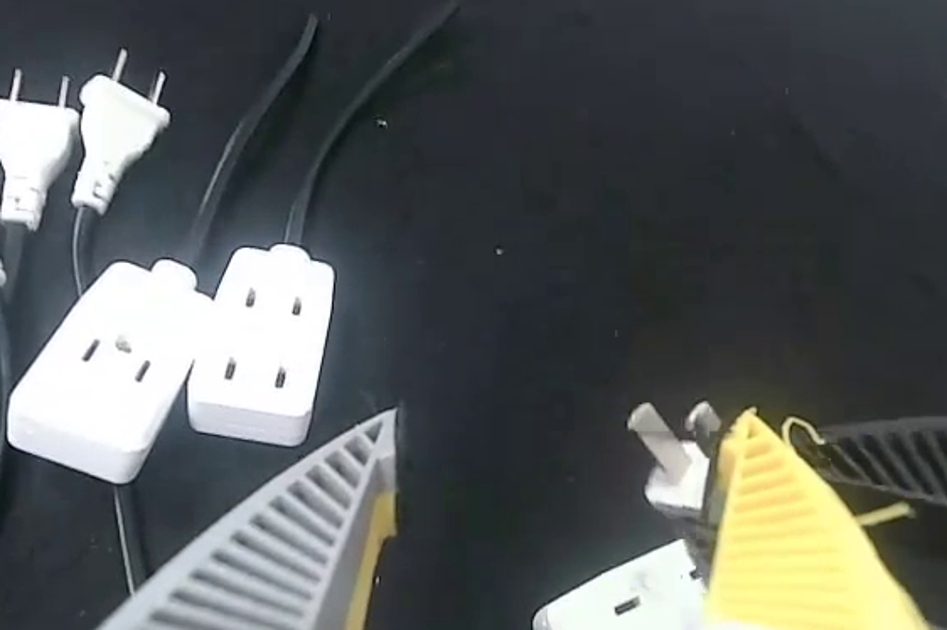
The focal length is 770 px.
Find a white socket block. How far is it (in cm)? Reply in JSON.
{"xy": [255, 373], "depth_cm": 18.7}
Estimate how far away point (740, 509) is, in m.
0.10
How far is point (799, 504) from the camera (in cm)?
9.4
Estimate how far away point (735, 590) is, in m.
0.08
